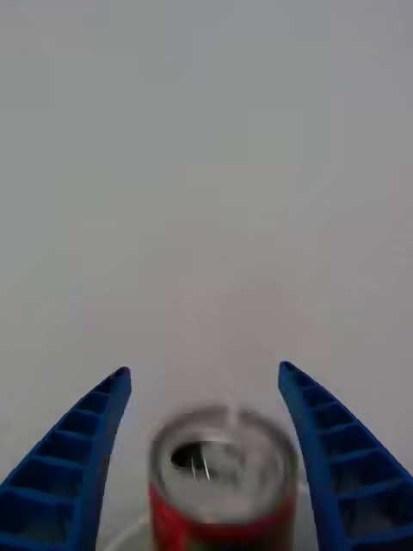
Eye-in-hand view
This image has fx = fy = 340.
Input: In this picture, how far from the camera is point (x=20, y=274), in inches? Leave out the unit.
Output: 11.4
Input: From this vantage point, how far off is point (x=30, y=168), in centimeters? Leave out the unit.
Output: 27.6
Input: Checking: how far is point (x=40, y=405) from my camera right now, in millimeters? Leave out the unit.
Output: 302
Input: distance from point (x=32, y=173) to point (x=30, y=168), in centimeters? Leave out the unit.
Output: 0.4
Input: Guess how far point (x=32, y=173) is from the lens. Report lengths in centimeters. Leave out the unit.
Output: 27.6
